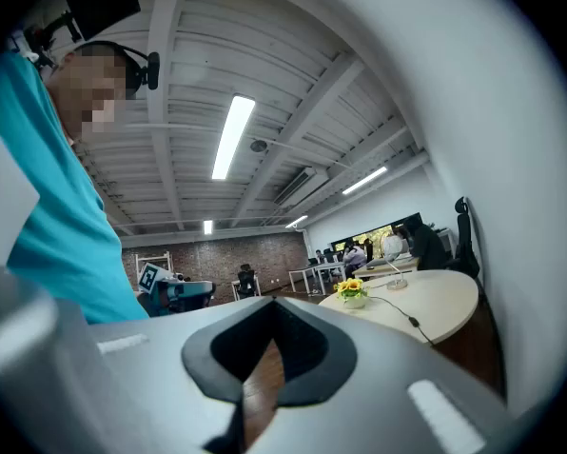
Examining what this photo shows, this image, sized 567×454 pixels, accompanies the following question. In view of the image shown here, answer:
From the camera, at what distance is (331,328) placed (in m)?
0.065

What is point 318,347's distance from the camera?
6.2 centimetres

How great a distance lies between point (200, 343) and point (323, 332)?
2.34 inches

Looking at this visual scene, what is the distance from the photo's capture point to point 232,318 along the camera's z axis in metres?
0.072

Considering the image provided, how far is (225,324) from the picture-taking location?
66 mm

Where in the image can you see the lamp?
(392, 247)

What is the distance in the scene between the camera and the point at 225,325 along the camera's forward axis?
6.4cm

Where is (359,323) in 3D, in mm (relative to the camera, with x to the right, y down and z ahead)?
(42, 53, 66)

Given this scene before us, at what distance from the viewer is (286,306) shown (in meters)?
0.093

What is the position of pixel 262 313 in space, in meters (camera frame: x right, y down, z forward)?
(-0.015, 0.062, 0.092)

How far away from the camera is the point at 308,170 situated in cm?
341.2

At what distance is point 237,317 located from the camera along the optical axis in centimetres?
7.4
